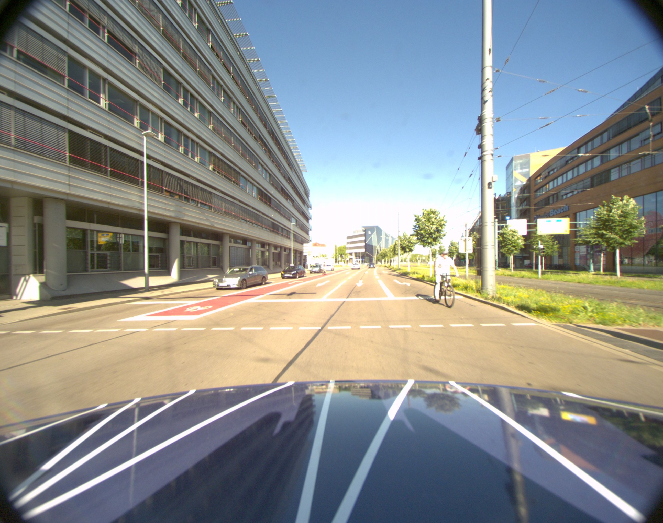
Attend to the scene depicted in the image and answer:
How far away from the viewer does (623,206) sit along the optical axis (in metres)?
17.7

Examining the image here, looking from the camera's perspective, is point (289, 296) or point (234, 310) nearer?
point (234, 310)

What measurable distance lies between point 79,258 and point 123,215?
2953 millimetres

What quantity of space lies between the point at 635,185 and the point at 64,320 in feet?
188

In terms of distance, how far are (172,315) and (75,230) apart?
815 cm

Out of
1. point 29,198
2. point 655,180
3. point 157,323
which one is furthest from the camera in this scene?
point 655,180

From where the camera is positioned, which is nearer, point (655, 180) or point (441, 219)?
point (441, 219)

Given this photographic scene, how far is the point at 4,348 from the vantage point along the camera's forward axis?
195 inches

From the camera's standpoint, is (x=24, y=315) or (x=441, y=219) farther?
(x=441, y=219)

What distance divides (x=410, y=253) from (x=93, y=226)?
95.5 ft

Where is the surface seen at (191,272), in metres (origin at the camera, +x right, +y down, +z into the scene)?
(-10.83, 0.61, 17.89)

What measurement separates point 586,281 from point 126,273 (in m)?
32.1

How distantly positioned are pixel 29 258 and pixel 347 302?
43.6 ft

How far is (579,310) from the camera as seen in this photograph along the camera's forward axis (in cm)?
744

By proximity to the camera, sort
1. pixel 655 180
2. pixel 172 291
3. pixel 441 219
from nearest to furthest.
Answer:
pixel 172 291 → pixel 441 219 → pixel 655 180

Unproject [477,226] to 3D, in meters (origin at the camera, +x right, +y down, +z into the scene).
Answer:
(6.13, -1.58, 9.89)

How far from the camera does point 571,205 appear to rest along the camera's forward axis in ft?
141

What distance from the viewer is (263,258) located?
106 ft

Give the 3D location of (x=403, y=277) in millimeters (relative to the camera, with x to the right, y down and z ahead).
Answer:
(7284, 1349, 24073)

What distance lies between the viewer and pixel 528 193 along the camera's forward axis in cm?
6008

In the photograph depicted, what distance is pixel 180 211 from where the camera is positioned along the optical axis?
15.4 metres

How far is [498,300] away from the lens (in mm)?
9231

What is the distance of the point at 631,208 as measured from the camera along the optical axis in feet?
55.2
